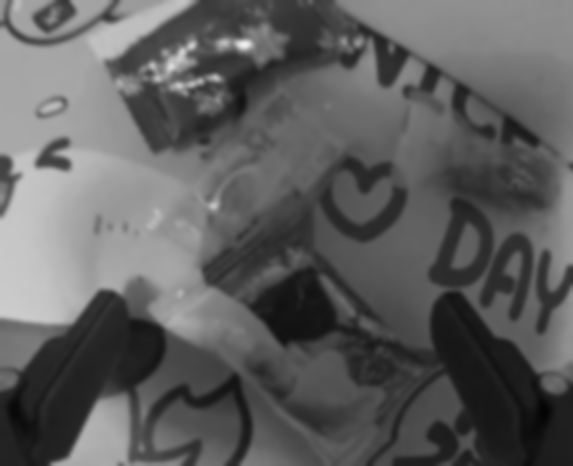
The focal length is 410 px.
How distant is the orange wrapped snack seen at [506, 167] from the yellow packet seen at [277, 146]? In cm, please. Just about 7.6 centimeters.
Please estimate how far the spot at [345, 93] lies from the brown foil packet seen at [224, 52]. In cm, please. I get 4.6 centimeters.
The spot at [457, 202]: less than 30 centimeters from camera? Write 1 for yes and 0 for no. 1
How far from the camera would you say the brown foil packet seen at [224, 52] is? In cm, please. It's roughly 11.5 centimeters from the lens.
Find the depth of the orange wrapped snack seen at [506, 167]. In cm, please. It's roughly 12.1 centimeters from the lens.
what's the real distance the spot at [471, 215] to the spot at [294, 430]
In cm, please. The distance is about 9.6 centimeters.
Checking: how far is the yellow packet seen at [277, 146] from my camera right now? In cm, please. I'd say 11.4 centimeters.
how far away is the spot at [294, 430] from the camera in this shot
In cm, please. 12.3 centimeters, roughly.
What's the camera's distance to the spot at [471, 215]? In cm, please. Looks like 13.9 centimeters.
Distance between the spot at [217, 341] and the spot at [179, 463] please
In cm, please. approx 5.3 centimeters
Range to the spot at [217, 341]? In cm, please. It's roughly 10.2 centimeters from the lens.
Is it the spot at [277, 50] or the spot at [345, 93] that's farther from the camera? The spot at [345, 93] is further.
